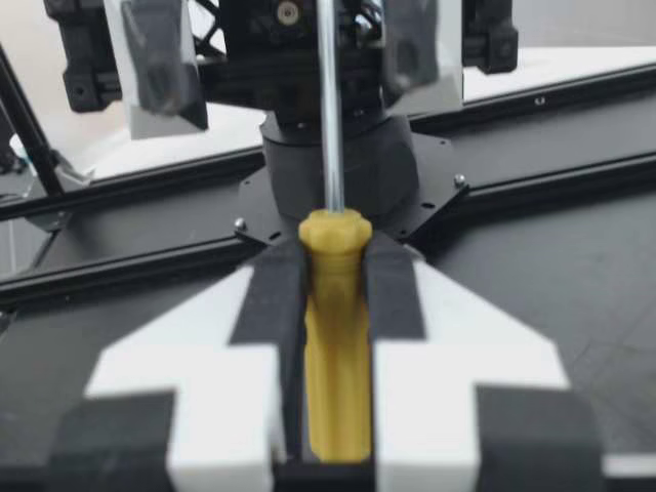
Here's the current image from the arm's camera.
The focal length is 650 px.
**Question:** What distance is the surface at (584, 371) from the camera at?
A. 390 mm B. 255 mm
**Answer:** A. 390 mm

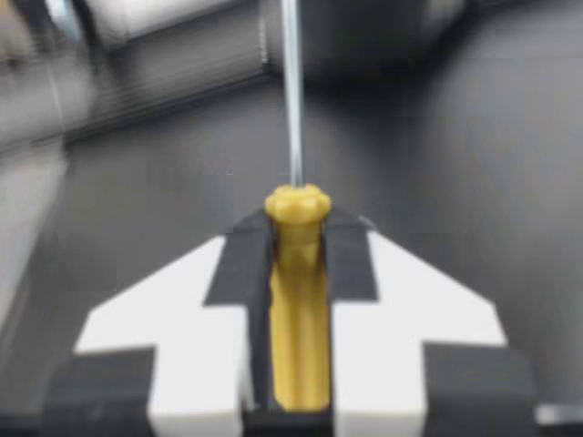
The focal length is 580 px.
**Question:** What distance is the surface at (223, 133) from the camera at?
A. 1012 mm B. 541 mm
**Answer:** B. 541 mm

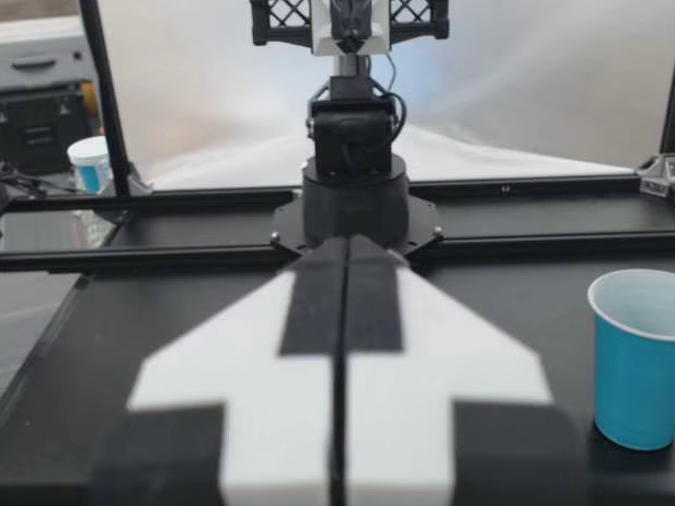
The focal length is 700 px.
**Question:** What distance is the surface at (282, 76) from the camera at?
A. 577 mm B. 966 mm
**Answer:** B. 966 mm

